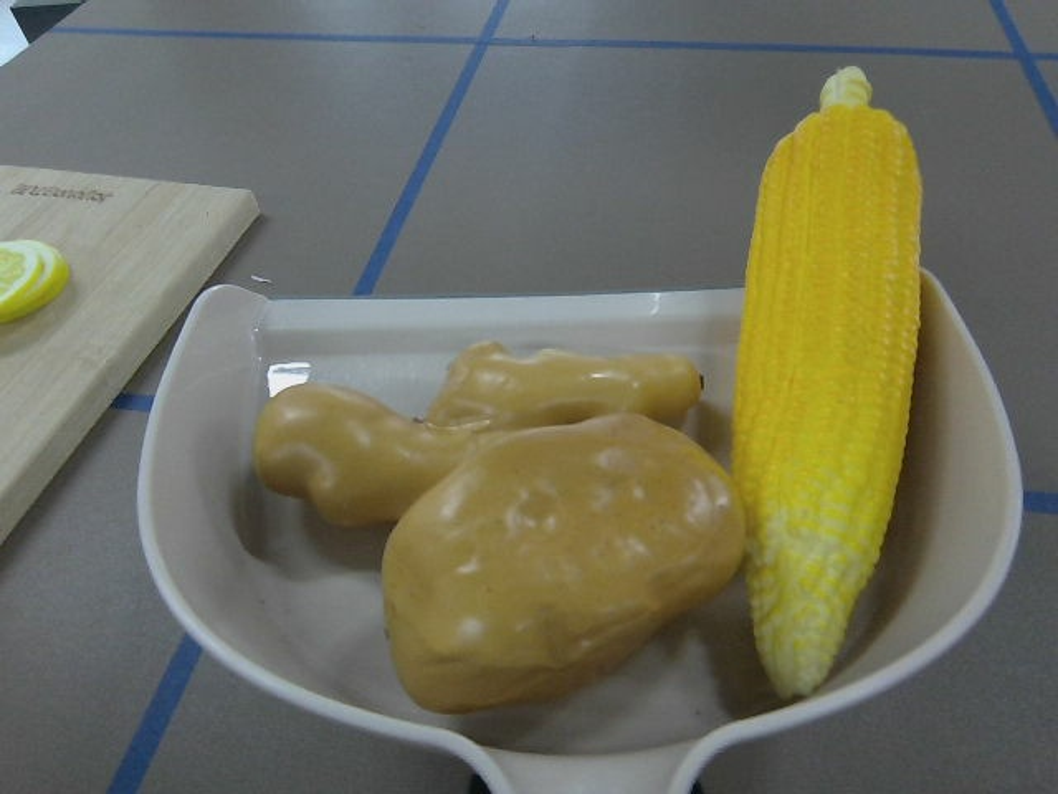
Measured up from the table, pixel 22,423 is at 0.7 in.
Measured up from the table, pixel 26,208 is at 0.7 in.
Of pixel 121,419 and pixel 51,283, pixel 51,283 is higher.
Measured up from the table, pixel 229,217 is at 0.6 in.
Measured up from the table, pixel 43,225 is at 0.7 in.
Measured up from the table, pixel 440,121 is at 0.0 in.
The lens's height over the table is 10.5 in.
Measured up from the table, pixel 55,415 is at 0.7 in.
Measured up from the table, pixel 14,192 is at 0.7 in.
